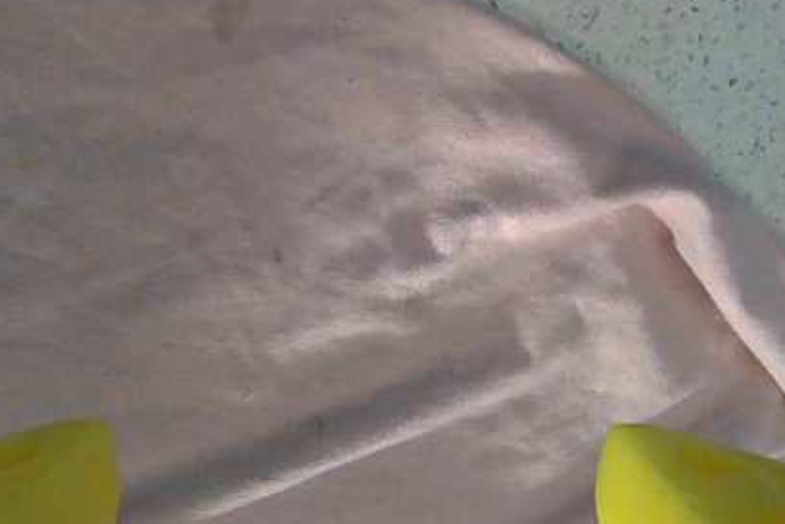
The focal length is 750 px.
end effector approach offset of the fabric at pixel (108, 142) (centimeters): 7.8
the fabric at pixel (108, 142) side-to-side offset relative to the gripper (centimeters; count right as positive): -5.3
